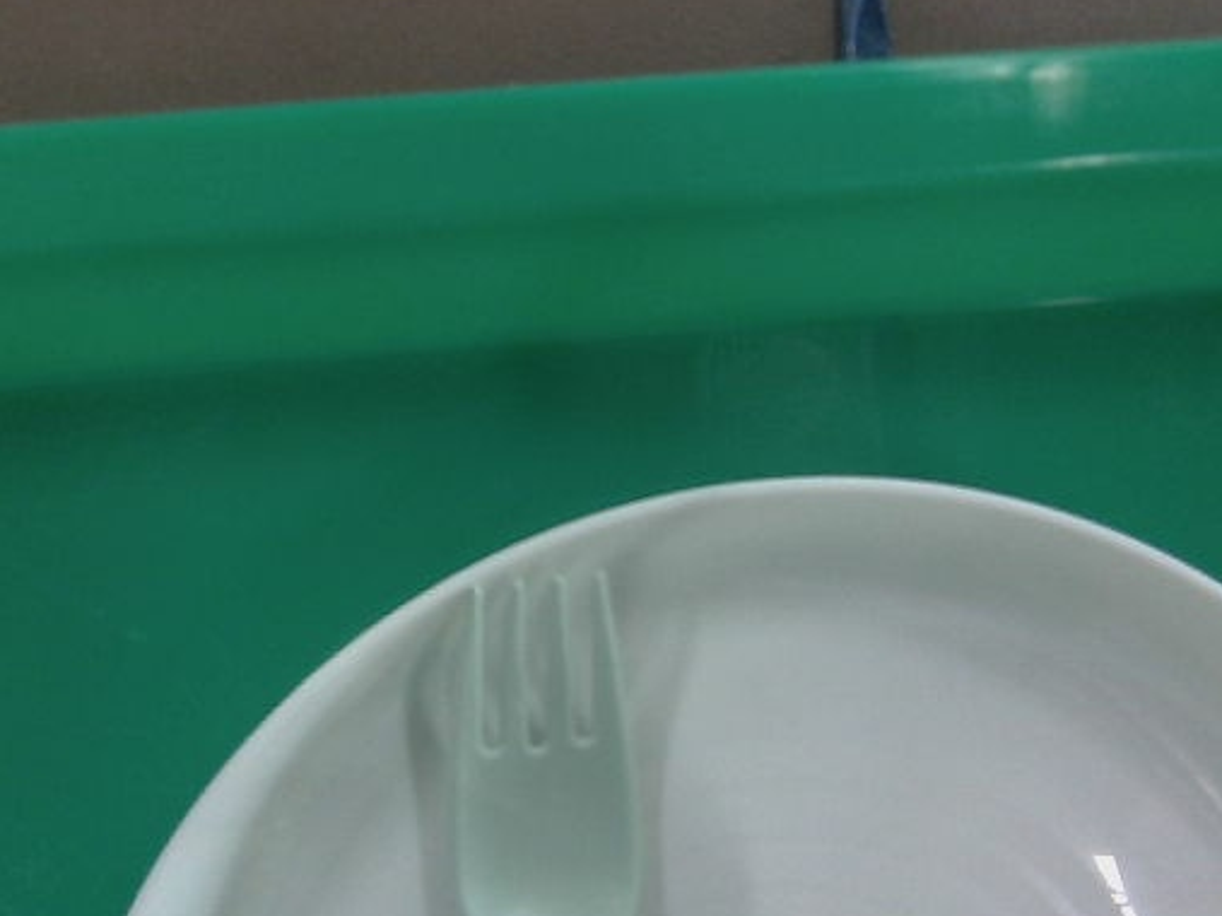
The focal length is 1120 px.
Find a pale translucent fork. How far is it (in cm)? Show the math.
Location: (545, 820)
Endpoints: (456, 830), (637, 830)
Span in pixels = 637 − 456 = 181 px
Real span ≈ 2.4 cm
Distance from the camera = focal length × real span ÷ span in pixels = 1120 × 2.4 ÷ 181 = 14.9 cm
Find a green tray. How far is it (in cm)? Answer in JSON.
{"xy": [138, 401], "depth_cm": 15.2}
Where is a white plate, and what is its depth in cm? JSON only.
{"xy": [970, 750], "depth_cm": 15.2}
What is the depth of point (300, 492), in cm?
15.3
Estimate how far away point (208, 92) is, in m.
0.152
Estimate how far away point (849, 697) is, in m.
0.151
